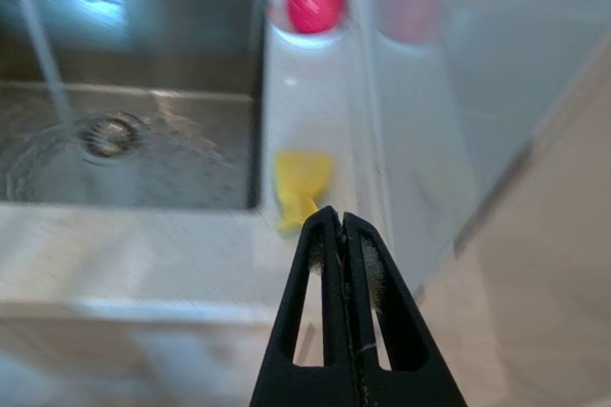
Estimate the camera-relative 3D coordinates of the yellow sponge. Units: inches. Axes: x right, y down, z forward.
(0.2, -3.5, 19.9)
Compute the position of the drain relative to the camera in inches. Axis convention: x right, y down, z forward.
(-12.5, -7.6, 31.3)
